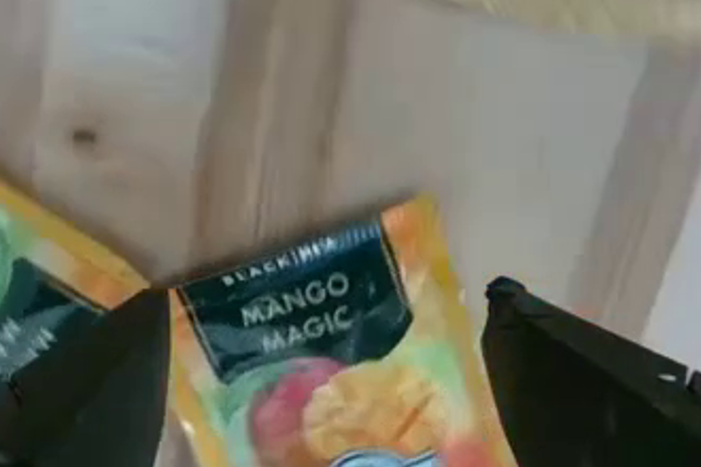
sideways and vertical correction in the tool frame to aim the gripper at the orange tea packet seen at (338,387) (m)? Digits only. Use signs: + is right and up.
0.003, -0.031
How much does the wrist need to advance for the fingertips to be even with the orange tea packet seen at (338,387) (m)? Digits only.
0.028
